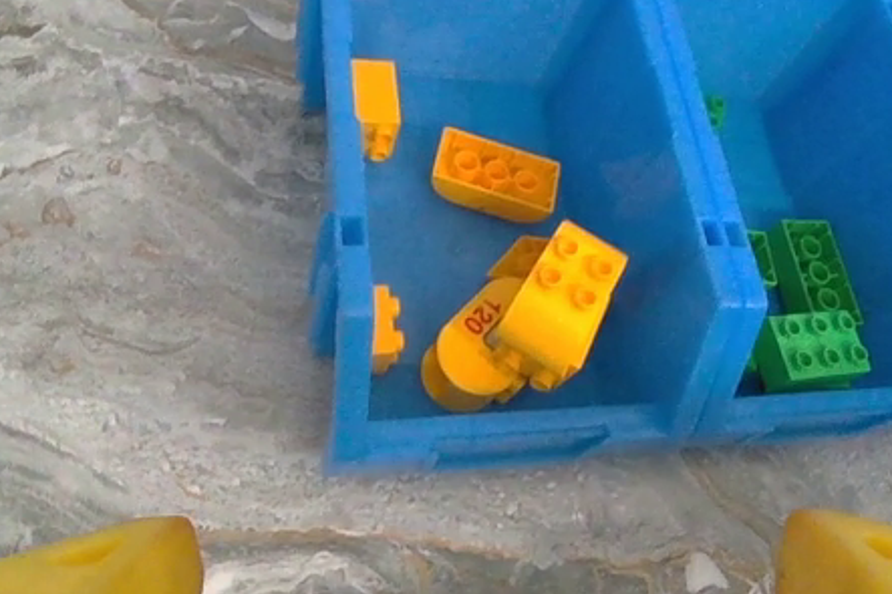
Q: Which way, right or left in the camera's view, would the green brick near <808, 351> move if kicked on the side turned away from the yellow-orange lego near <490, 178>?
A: left
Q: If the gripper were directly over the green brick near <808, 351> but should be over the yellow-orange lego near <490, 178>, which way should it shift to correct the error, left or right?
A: left
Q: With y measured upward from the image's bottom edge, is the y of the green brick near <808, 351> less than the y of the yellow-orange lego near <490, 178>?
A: yes
